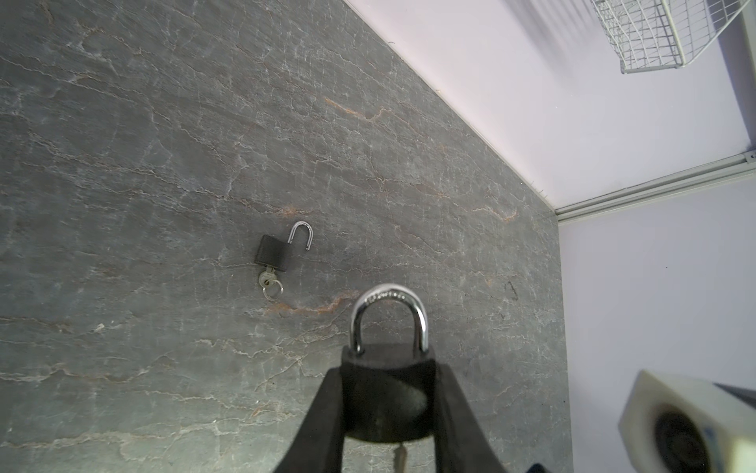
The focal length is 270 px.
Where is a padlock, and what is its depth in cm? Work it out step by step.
Pixel: (387, 371)
Opposite edges: (341, 363), (435, 363)
Size in the image = 435 − 341 = 94 px
Physical size ≈ 3.1 cm
Distance from the camera = focal length × physical size ÷ size in the image = 270 × 3.1 ÷ 94 = 8.9 cm
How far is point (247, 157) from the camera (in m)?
0.293
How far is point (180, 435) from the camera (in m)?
0.213
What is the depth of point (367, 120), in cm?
41.1
